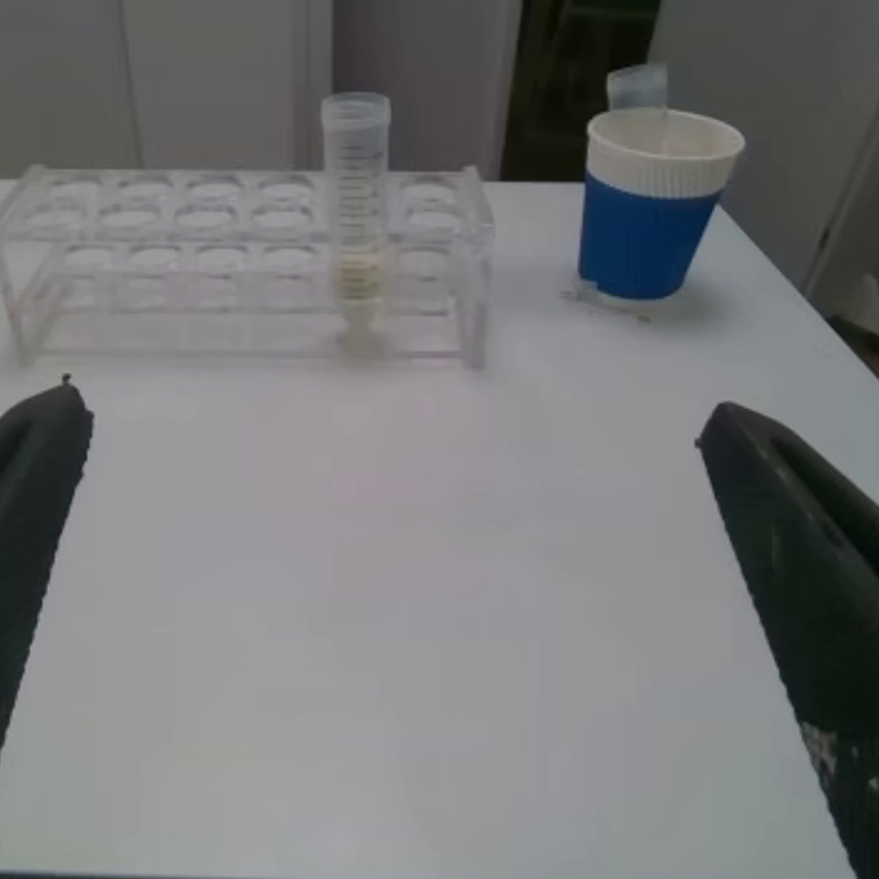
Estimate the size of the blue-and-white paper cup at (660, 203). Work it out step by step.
True size ~ 10.7 cm
Opposite edges: (652, 310), (668, 109)
Apparent size = sqrt((668 - 652)**2 + (310 - 109)**2) = 202 px
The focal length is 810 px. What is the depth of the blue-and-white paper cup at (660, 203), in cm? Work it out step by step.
Depth = focal length * true size / apparent size = 810 * 10.7 / 202 = 42.9 cm
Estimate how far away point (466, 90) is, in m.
1.17
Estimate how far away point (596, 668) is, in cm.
27.5
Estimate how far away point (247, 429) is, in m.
0.37
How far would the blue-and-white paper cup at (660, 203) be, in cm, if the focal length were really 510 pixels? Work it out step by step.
Depth = focal length * true size / apparent size = 510 * 10.7 / 202 = 27.0 cm
